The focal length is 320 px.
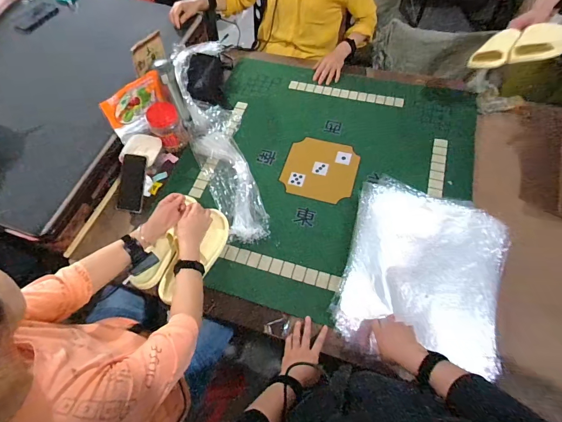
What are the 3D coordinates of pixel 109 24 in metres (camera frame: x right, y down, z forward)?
(-0.619, -0.671, 1.159)

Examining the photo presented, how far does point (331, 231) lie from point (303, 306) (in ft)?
0.681

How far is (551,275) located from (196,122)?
4.263 feet

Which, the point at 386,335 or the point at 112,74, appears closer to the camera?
the point at 386,335

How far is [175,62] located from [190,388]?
931mm

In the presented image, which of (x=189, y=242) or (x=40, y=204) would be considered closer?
(x=189, y=242)

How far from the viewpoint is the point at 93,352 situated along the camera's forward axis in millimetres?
587

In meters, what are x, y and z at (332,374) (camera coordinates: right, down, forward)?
(0.091, 0.289, 0.571)

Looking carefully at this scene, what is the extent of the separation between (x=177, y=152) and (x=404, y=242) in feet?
2.245

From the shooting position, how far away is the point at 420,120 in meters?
0.974

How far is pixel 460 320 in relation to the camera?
0.700 meters

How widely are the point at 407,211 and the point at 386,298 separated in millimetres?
217

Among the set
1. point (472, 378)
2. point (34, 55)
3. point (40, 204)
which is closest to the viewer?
point (472, 378)

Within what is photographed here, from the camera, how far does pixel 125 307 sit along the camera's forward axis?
873mm

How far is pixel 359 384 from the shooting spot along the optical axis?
55.2cm

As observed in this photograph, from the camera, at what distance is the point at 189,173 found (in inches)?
37.59

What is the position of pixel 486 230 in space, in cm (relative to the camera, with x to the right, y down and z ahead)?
(48.4, 4.5, 76.0)

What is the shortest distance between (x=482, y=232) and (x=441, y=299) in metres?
0.190

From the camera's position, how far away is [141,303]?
88.8cm

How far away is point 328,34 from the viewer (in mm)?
1140

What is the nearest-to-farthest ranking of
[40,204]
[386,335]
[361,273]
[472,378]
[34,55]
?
[472,378], [386,335], [361,273], [40,204], [34,55]

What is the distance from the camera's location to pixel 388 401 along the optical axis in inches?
20.63

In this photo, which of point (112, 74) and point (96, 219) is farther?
point (112, 74)
